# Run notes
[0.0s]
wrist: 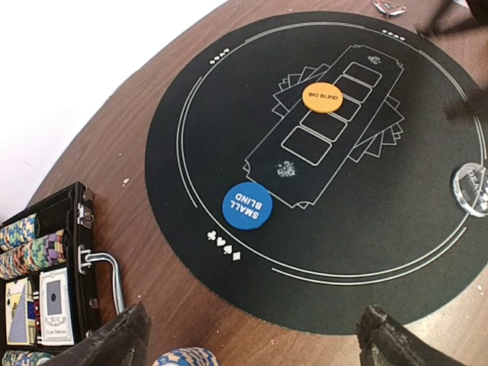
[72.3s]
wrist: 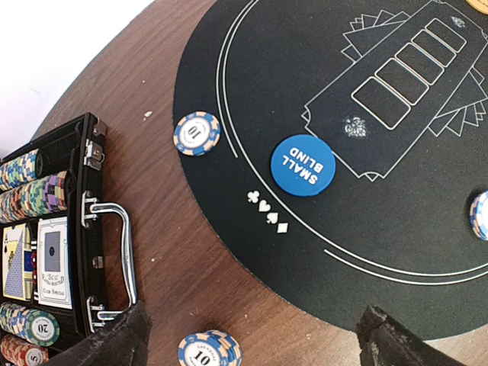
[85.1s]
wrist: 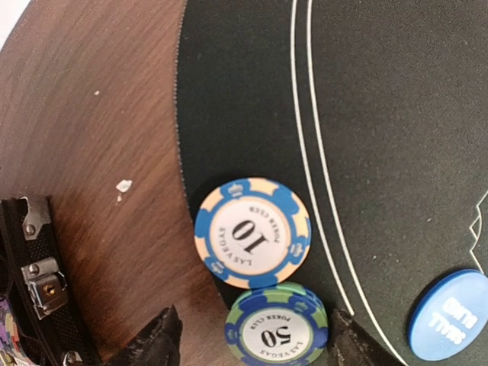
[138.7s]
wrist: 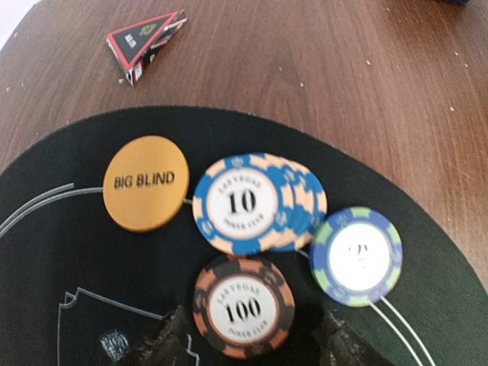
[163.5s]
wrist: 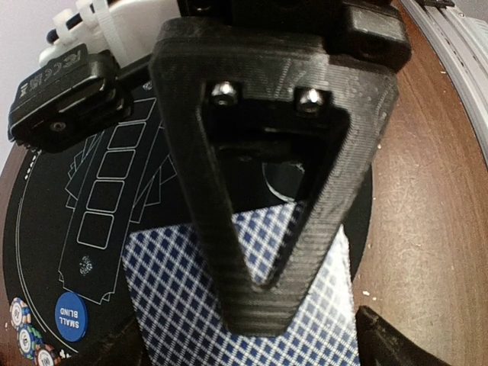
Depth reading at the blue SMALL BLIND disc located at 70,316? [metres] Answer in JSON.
{"answer_m": 0.180}
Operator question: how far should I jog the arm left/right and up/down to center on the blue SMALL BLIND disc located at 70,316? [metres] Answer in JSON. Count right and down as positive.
{"right_m": -0.171, "down_m": 0.094}
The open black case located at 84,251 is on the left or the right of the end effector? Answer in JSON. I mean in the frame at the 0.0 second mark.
{"answer": "left"}
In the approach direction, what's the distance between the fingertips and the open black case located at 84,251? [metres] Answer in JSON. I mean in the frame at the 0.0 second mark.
{"answer_m": 0.123}
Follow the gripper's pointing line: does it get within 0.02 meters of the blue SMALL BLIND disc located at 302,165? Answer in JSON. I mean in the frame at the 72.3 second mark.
{"answer": false}
